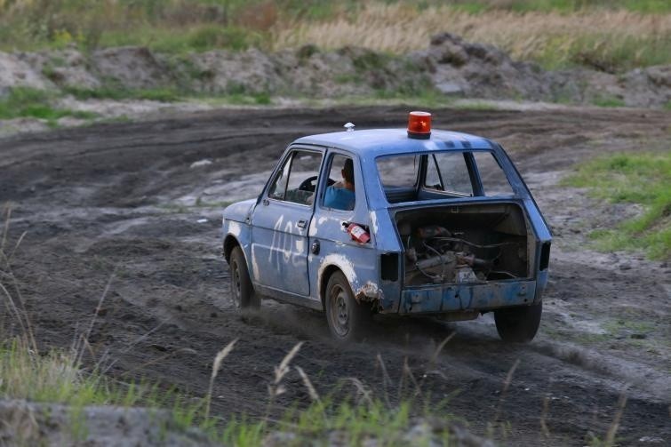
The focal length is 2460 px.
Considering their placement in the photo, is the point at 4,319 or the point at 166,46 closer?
the point at 4,319

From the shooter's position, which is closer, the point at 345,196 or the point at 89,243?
the point at 345,196

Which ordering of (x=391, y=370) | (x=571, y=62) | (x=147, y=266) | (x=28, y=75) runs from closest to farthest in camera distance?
(x=391, y=370), (x=147, y=266), (x=28, y=75), (x=571, y=62)

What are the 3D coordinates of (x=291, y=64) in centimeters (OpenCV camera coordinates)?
(-110, -400, 6181)

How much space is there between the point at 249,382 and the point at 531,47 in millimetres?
56171

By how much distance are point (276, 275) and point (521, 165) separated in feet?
64.3

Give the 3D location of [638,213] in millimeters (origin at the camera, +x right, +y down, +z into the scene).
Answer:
(3818, -123, 30937)

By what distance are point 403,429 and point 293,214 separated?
10.0m

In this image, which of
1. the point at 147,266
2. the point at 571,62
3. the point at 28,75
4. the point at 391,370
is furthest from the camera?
the point at 571,62

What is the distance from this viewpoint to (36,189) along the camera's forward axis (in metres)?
37.2

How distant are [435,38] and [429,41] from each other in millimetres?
1505

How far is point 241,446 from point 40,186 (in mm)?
26900

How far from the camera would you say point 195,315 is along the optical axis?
22328 millimetres

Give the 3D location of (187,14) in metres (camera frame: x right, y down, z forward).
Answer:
(-4.57, -6.44, 75.69)

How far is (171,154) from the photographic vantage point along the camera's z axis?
42.9m

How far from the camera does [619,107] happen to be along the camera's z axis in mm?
62469

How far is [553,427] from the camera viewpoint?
15.0 meters

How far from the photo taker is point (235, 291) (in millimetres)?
23047

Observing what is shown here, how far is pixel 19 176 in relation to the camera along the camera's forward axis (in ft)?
127

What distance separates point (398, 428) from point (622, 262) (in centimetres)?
1655

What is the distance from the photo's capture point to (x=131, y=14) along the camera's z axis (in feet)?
242

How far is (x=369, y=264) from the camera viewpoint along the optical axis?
59.9 ft

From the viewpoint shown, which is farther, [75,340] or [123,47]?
[123,47]
